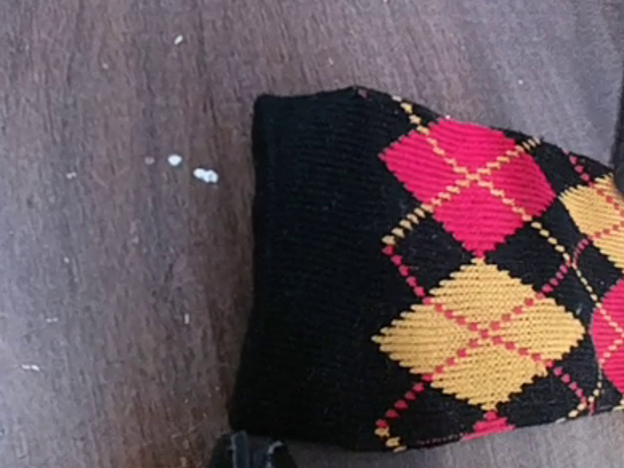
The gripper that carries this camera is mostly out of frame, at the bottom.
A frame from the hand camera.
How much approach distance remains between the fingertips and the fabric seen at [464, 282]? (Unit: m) Roughly 0.032 metres ahead of the tips.
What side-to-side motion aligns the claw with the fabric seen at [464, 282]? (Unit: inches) 1.9 inches right, roughly.
